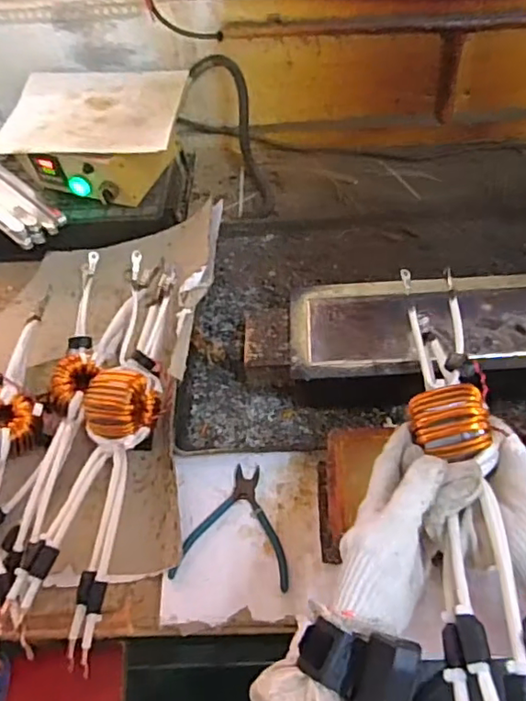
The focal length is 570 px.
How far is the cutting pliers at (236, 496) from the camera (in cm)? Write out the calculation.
Opposite edges: (257, 466), (169, 579)
Actual size parallel to the image plane ≈ 15.9 cm
Size in pixels = √((257 - 169)² + (579 - 466)²) = 143 px
Distance from the camera = focal length × actual size / size in pixels = 570 × 15.9 / 143 = 63.4 cm
